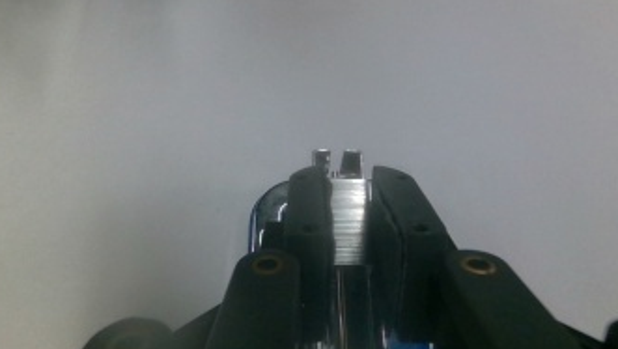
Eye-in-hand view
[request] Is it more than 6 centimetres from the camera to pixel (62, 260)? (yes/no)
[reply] yes
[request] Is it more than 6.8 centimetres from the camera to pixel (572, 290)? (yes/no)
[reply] yes
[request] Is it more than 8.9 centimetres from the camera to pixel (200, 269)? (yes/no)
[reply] yes
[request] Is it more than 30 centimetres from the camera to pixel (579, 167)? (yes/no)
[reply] no
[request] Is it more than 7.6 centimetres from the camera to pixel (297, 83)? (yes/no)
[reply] yes
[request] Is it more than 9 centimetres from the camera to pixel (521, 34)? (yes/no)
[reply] yes
